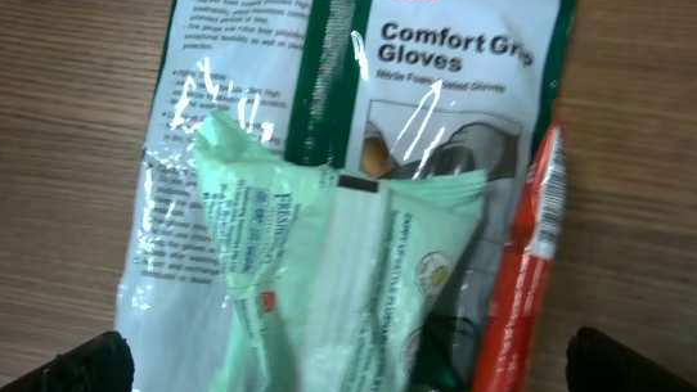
How far into the scene is the point at 554,21, counting from the camera?
[A] 396 millimetres
[B] 232 millimetres
[C] 79 millimetres
[D] 136 millimetres
[D]
How far into the scene is the point at 413,244, counting from the camera?
[A] 51 millimetres
[B] 103 millimetres
[B]
How far into the scene is the point at 271,226, counting from the camera?
[A] 215 millimetres
[B] 103 millimetres
[B]
